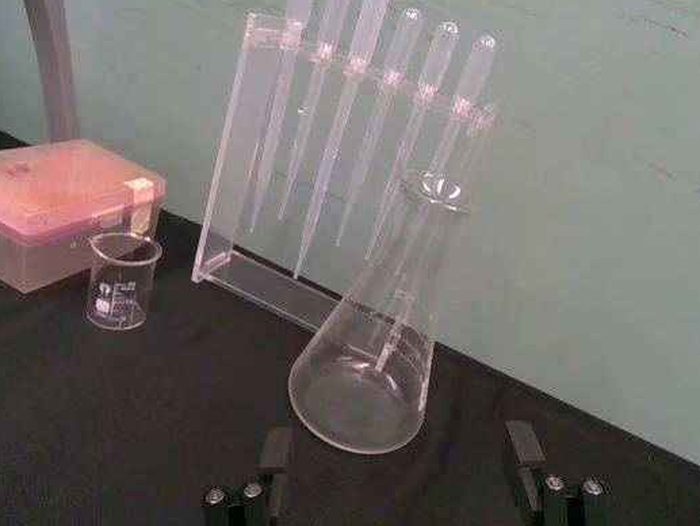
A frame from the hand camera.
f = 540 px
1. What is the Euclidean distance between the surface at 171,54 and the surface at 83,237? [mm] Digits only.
460
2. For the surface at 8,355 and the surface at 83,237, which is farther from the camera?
surface at 83,237
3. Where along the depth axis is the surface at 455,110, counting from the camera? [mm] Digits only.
311
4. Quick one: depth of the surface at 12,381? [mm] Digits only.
276
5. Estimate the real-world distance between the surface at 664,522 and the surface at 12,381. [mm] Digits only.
385
